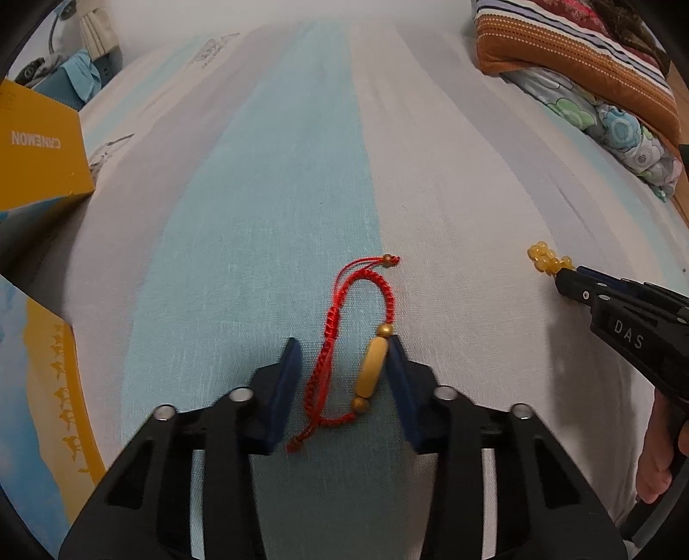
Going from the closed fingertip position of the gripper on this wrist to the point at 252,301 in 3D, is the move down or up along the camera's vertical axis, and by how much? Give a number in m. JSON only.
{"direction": "up", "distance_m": 0.025}

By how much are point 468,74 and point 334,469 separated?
2.209ft

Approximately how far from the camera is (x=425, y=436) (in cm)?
6.4

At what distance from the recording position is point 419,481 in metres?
0.092

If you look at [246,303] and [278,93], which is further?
[278,93]

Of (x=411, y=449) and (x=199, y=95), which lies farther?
(x=199, y=95)

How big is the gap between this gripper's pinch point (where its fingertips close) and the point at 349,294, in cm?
2.9

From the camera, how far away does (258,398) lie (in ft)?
0.253

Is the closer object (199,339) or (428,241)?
(199,339)

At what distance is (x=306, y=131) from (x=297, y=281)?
16.5cm

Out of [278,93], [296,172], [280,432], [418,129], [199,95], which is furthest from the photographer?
[199,95]

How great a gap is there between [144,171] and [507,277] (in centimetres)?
33.5

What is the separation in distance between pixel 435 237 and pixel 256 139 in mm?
185

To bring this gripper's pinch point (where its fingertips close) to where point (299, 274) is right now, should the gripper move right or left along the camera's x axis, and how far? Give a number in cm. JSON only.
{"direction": "left", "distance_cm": 2.3}

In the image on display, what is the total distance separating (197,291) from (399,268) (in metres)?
0.116

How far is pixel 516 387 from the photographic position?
0.113 m

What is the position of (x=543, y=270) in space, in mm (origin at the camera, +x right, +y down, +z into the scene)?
(142, -9, 148)

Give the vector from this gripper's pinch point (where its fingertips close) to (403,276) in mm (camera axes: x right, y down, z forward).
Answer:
(33, -38, 12)

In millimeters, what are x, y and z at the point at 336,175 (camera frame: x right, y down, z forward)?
(-4, -79, 185)

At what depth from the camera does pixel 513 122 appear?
287 millimetres

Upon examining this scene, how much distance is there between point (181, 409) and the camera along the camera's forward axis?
0.103m

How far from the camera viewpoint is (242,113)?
248mm

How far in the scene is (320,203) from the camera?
0.169 meters

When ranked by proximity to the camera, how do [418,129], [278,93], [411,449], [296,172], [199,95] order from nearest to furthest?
[411,449] → [296,172] → [418,129] → [278,93] → [199,95]

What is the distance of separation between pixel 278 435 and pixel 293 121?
10.58 inches

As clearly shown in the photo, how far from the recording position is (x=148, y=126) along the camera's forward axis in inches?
10.26

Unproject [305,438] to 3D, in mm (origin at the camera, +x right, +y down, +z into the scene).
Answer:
(-16, 67, 100)
